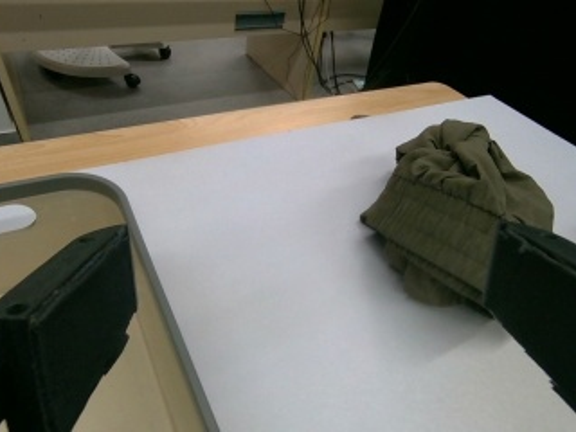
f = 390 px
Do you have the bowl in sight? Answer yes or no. No
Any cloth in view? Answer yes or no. Yes
